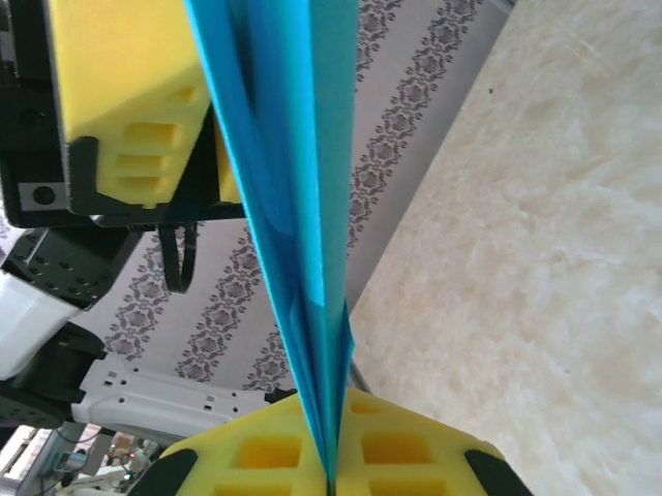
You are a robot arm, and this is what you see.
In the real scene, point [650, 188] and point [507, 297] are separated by 6.1 inches, point to point.
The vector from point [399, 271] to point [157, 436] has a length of 15.7 inches.
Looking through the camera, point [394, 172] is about 29.8 inches away.
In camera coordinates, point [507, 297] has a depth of 16.5 inches.
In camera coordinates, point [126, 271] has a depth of 27.4 inches.
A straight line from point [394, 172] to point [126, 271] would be 20.0 inches long.
